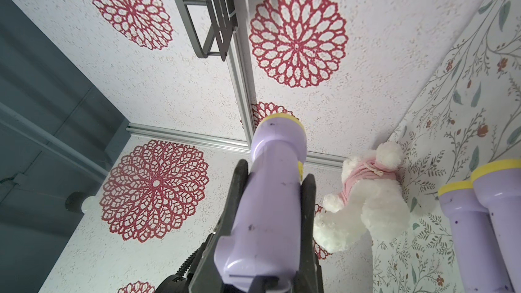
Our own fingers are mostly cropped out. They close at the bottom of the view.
<question>How far forward until the jaws are level with the yellow cap @ (492, 167) in cm?</question>
<answer>12.0 cm ahead.</answer>
<question>Determine the left-right offset of the yellow cap @ (492, 167) from the fingertips. Report lengths in cm.</question>
<answer>Looks like 20.5 cm right.</answer>
